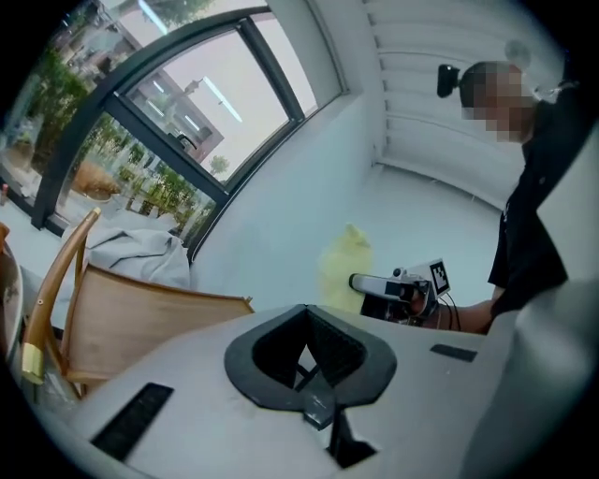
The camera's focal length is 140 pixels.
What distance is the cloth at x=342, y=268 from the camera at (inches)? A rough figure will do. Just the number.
8

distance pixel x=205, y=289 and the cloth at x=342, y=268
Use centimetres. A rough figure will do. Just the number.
75

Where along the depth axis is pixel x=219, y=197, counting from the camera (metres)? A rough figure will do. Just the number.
0.78

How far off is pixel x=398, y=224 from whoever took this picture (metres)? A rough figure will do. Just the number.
1.36

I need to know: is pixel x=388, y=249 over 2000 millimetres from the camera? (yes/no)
no

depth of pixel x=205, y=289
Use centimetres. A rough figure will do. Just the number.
65

